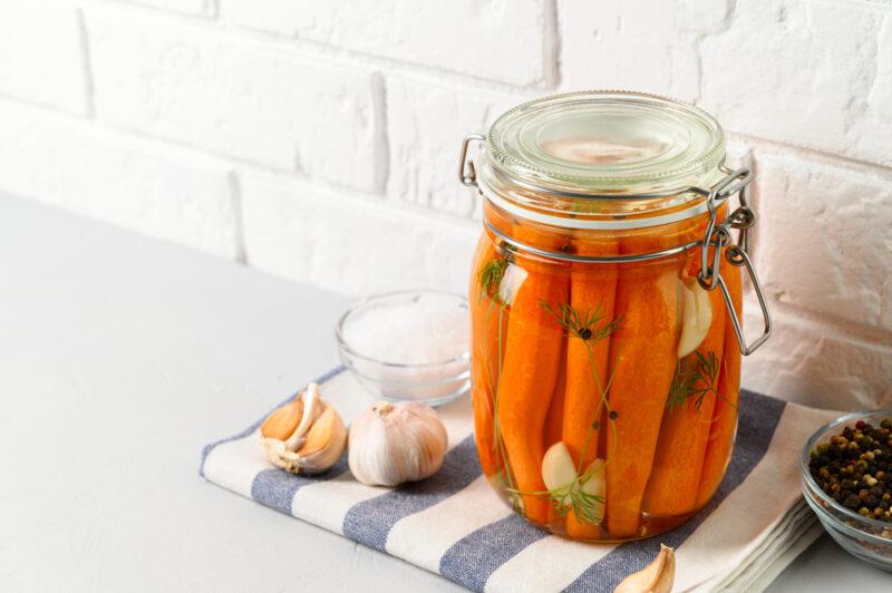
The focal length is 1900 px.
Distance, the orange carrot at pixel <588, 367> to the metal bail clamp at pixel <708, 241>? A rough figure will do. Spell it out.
seven centimetres
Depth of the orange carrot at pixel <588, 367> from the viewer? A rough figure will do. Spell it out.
seventy-five centimetres
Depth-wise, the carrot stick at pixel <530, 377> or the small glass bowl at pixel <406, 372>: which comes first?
the carrot stick
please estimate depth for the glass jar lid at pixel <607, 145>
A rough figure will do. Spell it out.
seventy-seven centimetres
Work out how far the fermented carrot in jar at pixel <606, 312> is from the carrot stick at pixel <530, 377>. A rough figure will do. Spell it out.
four centimetres
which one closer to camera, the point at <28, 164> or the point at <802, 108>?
the point at <802, 108>
